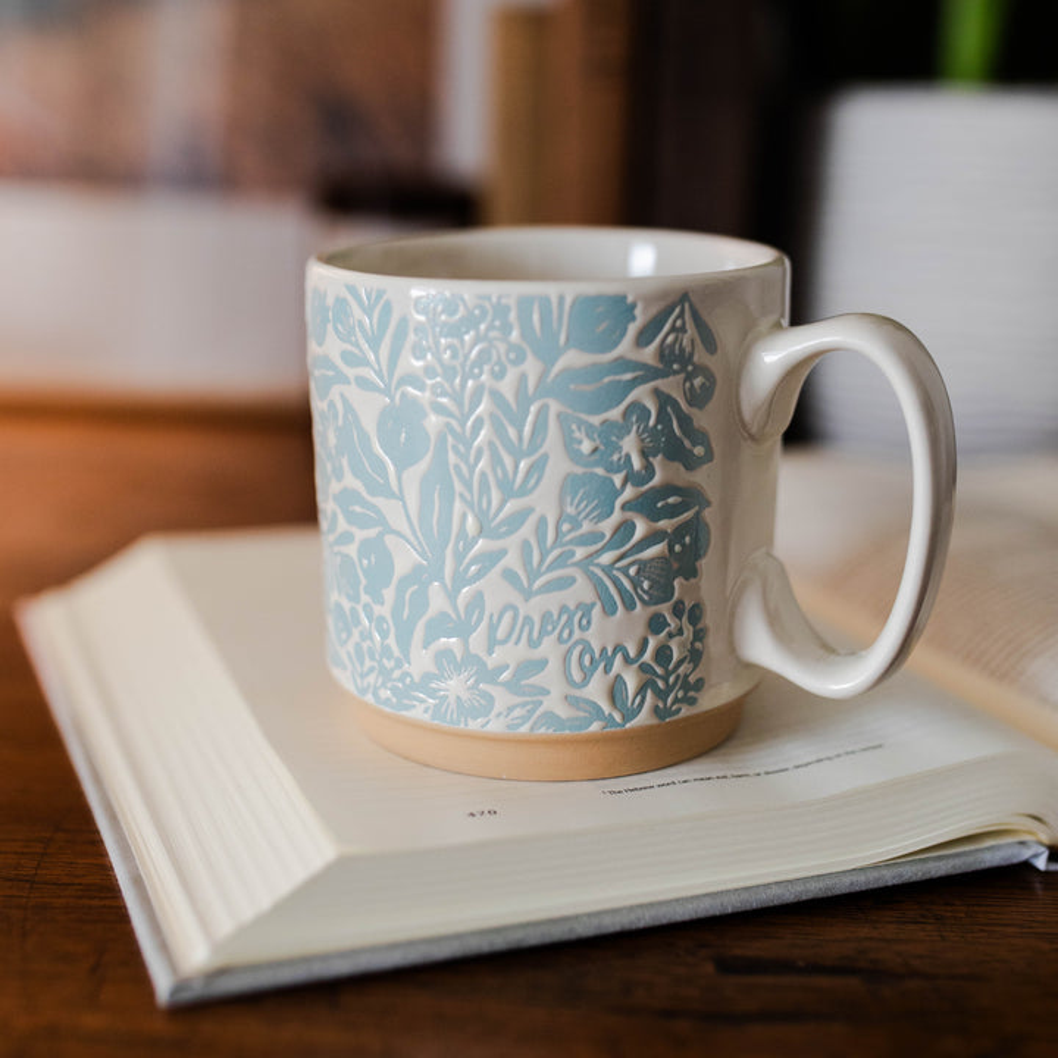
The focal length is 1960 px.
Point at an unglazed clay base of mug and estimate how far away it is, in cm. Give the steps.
Position in the image: (548, 748)
Endpoints: (381, 745), (736, 725)
Size in pixels = √((736 - 381)² + (745 - 725)²) = 356 px
Actual size ≈ 6.8 cm
Distance = focal length × actual size / size in pixels = 1960 × 6.8 / 356 = 37.4 cm
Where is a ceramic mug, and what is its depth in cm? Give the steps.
Position in the image: (581, 492)
Endpoints: (316, 466), (947, 528)
Size in pixels = √((947 - 316)² + (528 - 466)²) = 634 px
Actual size ≈ 11.8 cm
Distance = focal length × actual size / size in pixels = 1960 × 11.8 / 634 = 36.5 cm
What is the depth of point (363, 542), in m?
0.377
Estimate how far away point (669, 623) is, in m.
0.369
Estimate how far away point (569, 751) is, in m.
0.372
